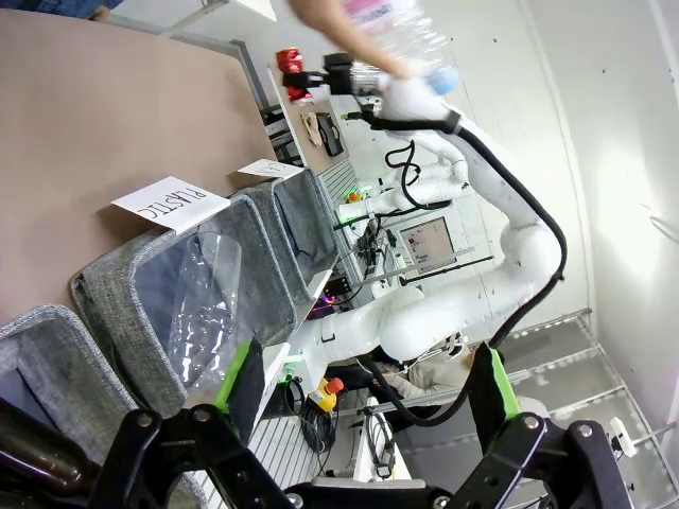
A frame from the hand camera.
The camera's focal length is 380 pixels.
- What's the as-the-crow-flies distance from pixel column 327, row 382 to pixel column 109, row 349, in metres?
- Around 0.785 metres.
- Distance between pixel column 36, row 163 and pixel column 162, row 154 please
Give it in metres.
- That's roughly 0.234 metres.
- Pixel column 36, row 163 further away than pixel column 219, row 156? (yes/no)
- No
